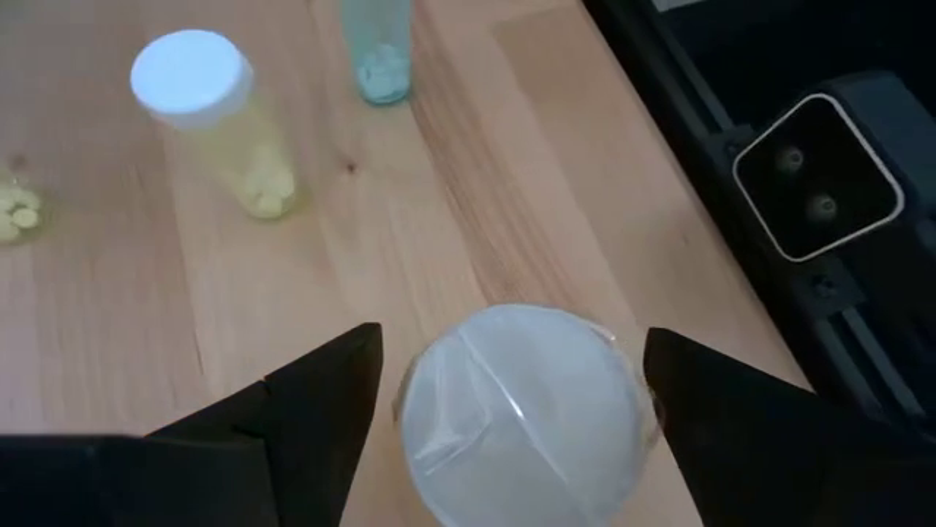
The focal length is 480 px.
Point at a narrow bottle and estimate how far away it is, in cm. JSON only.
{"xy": [193, 72], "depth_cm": 11.9}
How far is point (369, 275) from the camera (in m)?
0.169
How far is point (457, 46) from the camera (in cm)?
21.5
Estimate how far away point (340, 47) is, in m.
0.211
